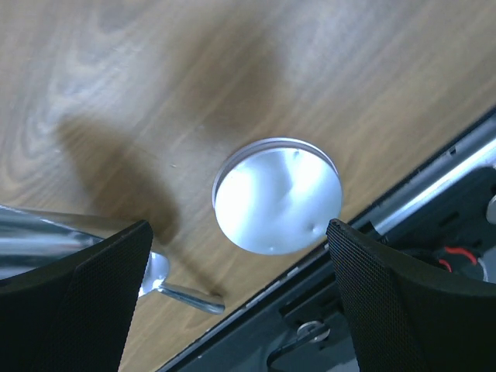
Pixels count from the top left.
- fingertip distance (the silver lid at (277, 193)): 0.048 m.
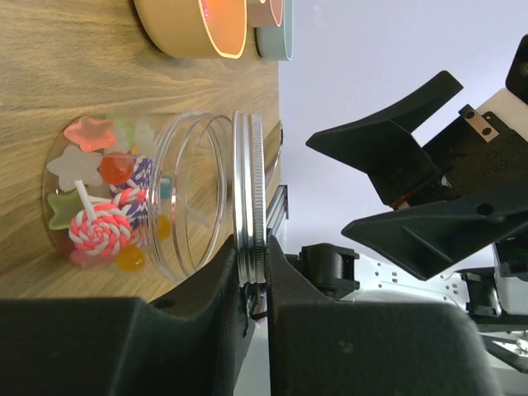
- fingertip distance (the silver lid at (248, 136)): 0.049 m.
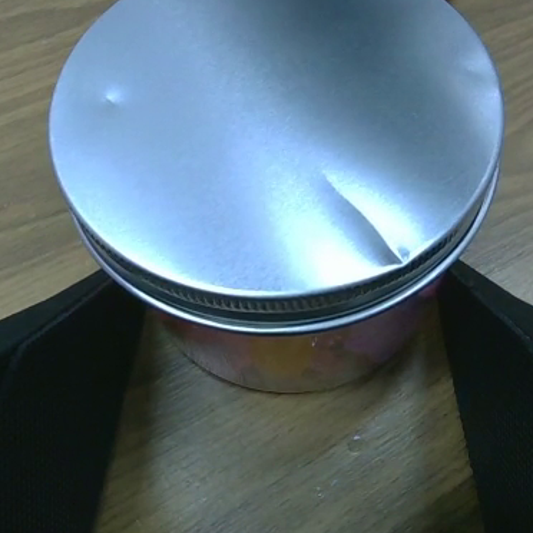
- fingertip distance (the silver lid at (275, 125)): 0.061 m.
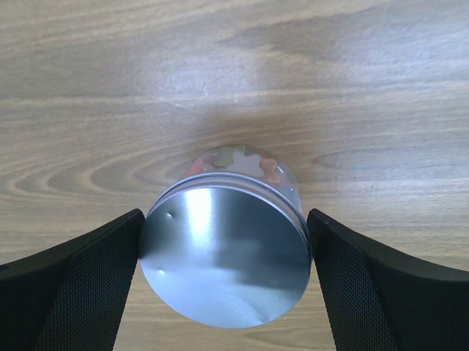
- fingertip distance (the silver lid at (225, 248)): 0.035 m.
